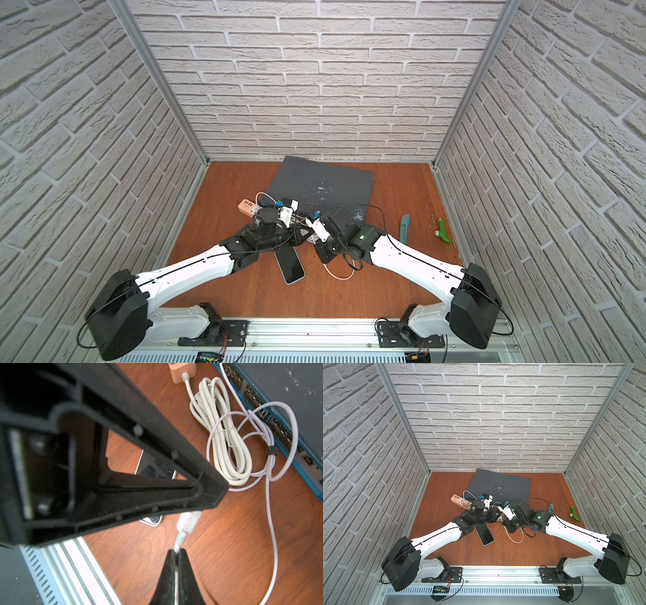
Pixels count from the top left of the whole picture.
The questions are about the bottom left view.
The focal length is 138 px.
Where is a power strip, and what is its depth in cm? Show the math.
Location: (182, 369)
Edges: (170, 371), (196, 371)
Apparent size = 196 - 170 = 26 px
Real size ≈ 5.1 cm
Distance from the camera = focal length × real size / apparent size = 138 × 5.1 / 26 = 27.1 cm
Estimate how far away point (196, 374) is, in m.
0.279
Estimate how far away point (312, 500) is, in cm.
20.4
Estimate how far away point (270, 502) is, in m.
0.214
